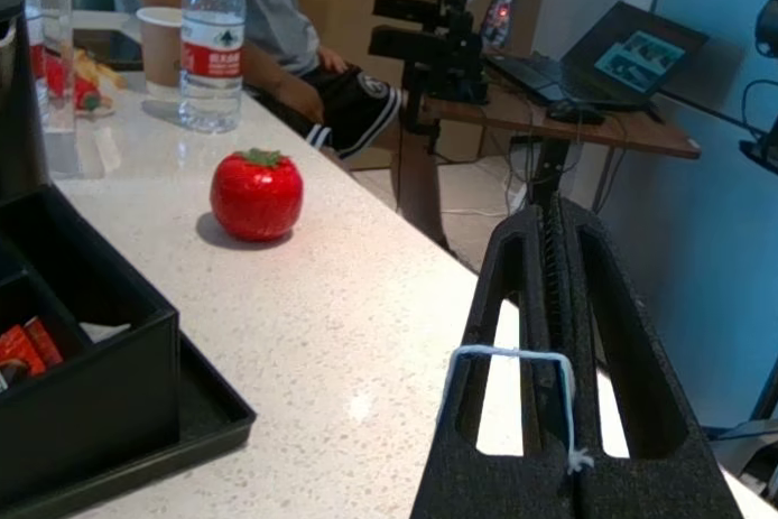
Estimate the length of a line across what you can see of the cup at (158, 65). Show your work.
Actual size ≈ 10.7 cm
Edge pixels: (158, 7), (158, 99)
Apparent size = 99 − 7 = 92 px
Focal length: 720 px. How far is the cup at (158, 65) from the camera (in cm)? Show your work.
Distance = focal length × actual size / apparent size = 720 × 10.7 / 92 = 83.7 cm
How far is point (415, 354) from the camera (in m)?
0.504
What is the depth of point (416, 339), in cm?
52.1
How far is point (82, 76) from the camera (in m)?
0.794
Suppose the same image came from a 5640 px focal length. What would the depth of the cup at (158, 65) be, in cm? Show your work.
Distance = focal length × actual size / apparent size = 5640 × 10.7 / 92 = 656.0 cm
